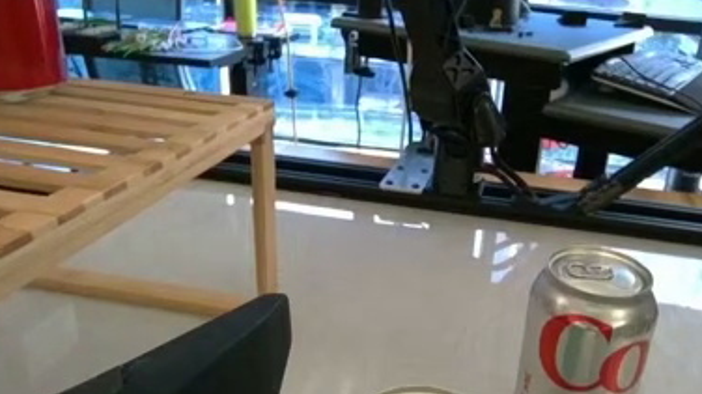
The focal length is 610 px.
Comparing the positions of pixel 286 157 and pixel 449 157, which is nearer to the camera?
pixel 449 157

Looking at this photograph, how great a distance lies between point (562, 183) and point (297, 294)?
1.265 feet

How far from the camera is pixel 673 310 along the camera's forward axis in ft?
1.60

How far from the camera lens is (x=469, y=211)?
66.6 cm

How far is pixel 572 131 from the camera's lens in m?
0.90

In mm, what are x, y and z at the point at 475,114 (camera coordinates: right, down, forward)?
(132, -86, 630)

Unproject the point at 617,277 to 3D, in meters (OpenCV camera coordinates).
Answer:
(0.134, 0.040, 0.290)

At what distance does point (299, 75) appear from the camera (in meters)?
2.73

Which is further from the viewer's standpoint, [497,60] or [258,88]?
[258,88]

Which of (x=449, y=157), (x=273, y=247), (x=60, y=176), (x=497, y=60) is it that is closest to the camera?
(x=60, y=176)

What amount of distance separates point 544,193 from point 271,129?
0.39 m

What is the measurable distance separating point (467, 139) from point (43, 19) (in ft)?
1.35

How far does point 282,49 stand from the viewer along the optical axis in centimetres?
245.4

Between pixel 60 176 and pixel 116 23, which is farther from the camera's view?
pixel 116 23

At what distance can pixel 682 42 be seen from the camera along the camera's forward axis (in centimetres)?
305.8

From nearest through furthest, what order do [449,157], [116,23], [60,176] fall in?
[60,176], [449,157], [116,23]

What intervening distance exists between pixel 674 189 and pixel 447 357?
22.04 inches

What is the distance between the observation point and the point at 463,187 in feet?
2.20

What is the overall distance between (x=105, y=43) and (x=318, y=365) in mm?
1830

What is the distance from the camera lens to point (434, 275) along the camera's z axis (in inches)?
21.22

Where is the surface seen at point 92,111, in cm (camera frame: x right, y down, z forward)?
(-14.4, -4.8, 36.3)

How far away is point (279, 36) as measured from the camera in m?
2.37

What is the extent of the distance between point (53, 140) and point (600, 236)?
1.690 ft
